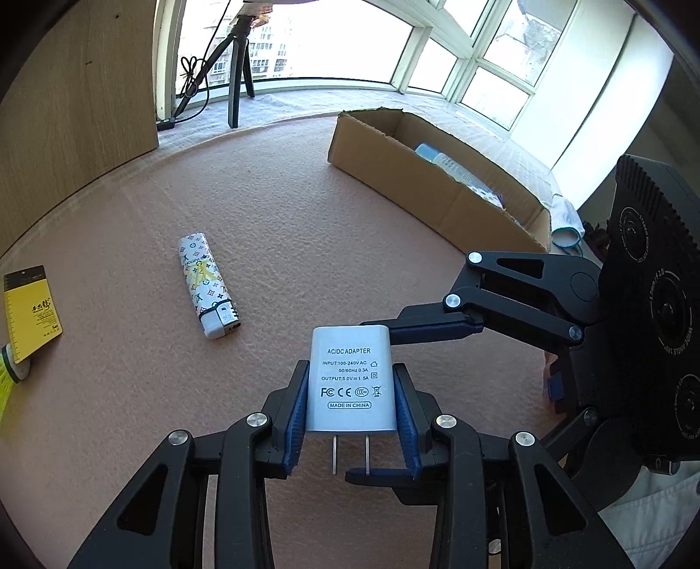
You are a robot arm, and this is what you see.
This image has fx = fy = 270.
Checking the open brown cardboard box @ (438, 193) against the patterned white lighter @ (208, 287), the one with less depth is the patterned white lighter.
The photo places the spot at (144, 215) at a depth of 17.2 centimeters.
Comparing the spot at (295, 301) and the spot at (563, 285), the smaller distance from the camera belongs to the spot at (563, 285).
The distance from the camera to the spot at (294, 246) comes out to 19.7 centimeters.
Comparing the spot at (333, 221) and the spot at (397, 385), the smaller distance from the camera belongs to the spot at (397, 385).
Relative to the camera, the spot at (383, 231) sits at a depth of 23.6 centimeters.
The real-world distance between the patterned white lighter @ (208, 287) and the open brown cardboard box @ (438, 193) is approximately 20.8 centimeters.
